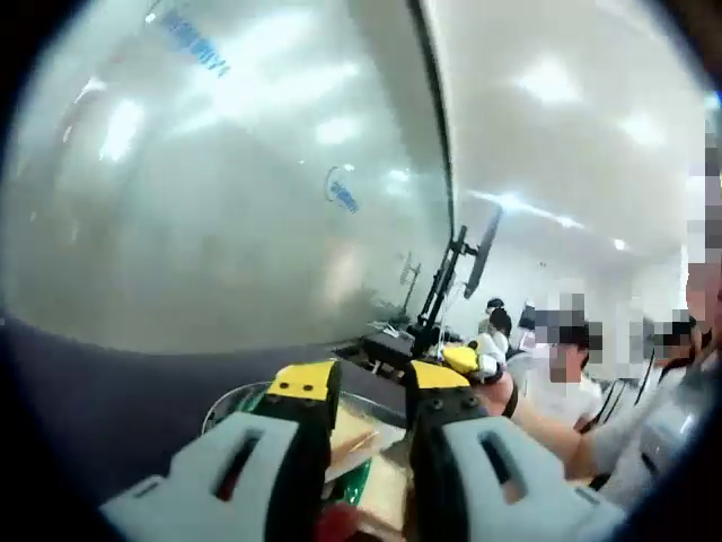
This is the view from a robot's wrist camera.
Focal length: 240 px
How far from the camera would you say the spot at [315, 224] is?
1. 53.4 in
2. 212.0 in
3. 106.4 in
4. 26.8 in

4. 26.8 in

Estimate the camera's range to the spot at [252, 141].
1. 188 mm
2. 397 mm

2. 397 mm

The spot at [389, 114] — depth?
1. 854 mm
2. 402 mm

1. 854 mm

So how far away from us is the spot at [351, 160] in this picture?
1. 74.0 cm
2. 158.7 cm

1. 74.0 cm

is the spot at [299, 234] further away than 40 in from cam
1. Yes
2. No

2. No

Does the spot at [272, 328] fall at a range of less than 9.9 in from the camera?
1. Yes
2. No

2. No

